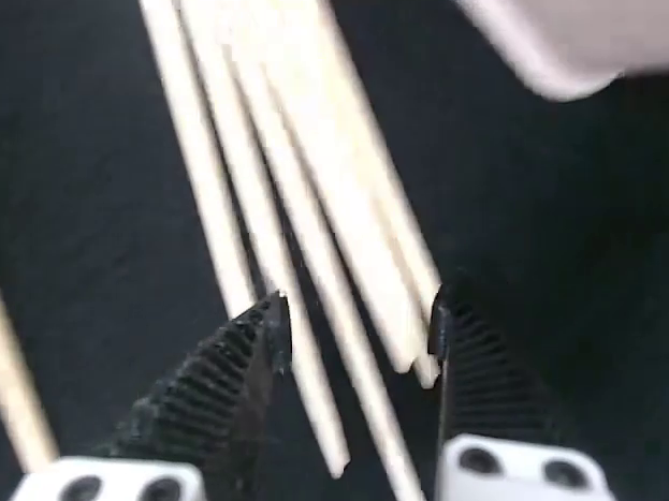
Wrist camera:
Depth comparison of point (75, 59) and point (663, 291): the farther is point (663, 291).
The camera sees point (598, 421) at a depth of 0.164 meters.
The estimated depth of point (272, 222) from the camera is 0.134 meters.
The distance from the camera to point (352, 9) is 0.123 meters.
A straight line from point (598, 421) to point (18, 216) would be 0.187 meters long.
The distance from the camera to point (219, 187) is 0.131 meters.
